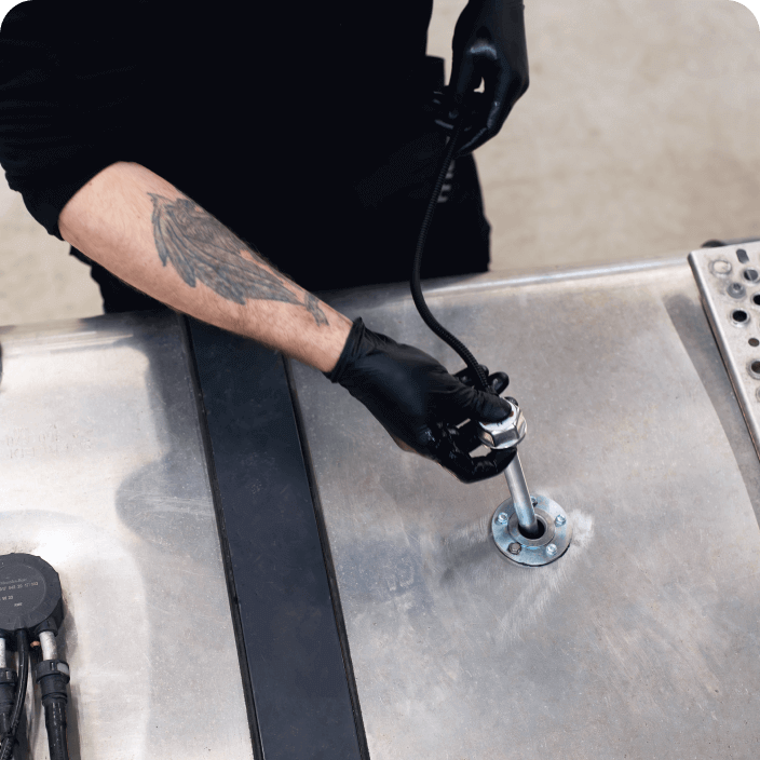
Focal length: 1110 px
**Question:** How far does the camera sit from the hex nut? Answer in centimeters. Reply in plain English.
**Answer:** Relative to the camera, the hex nut sits at a depth of 92.8 cm.

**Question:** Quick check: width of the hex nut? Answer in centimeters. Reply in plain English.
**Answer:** The true width of the hex nut is 4.1 cm.

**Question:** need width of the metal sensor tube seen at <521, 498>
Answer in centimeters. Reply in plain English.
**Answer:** The physical width of the metal sensor tube seen at <521, 498> comes out to 1.6 cm.

